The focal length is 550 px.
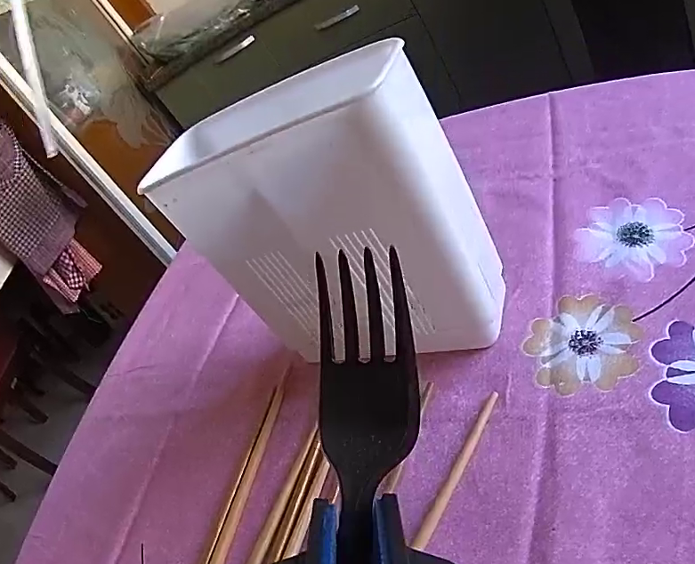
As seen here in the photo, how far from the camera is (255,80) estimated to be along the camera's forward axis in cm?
172.9

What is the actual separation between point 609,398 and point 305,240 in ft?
0.53

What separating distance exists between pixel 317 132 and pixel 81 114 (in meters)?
1.43

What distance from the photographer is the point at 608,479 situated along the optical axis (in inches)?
7.97

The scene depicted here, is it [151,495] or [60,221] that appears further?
[60,221]

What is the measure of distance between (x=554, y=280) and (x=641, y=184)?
0.10 meters

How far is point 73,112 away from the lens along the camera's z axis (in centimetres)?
133.4

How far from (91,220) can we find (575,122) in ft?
4.30

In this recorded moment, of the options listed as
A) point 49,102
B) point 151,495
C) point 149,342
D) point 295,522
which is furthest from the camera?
point 49,102

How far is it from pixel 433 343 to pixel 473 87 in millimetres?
1692

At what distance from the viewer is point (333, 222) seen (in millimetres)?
246

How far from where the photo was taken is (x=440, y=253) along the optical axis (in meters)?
0.24

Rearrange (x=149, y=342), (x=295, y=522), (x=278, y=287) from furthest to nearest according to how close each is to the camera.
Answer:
(x=149, y=342), (x=278, y=287), (x=295, y=522)

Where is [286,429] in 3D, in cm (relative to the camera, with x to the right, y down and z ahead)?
(-3.7, 8.8, 32.1)

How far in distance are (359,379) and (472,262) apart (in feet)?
0.47

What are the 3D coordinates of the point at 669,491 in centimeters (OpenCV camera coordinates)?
(13.3, 7.9, 18.3)

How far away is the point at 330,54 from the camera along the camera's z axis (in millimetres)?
1690

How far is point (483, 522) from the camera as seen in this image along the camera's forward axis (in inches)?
8.55

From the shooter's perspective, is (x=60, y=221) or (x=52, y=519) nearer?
(x=52, y=519)

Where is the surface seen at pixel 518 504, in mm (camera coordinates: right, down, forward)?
(75, 94, 215)

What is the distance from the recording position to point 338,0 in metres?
1.57

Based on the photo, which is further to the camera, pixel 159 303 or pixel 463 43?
pixel 463 43

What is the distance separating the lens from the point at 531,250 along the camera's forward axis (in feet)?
1.07
